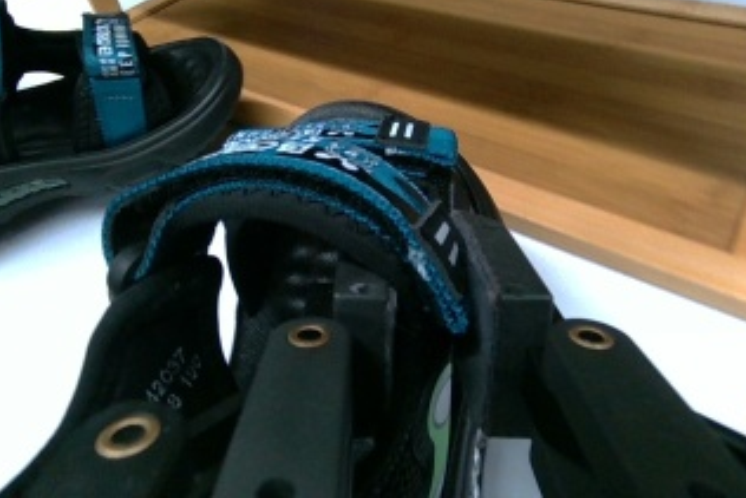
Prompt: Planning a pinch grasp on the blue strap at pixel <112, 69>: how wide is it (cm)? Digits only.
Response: 2.1

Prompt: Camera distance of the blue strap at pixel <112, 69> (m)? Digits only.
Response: 0.216

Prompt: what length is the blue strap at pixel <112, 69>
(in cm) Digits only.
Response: 5.7

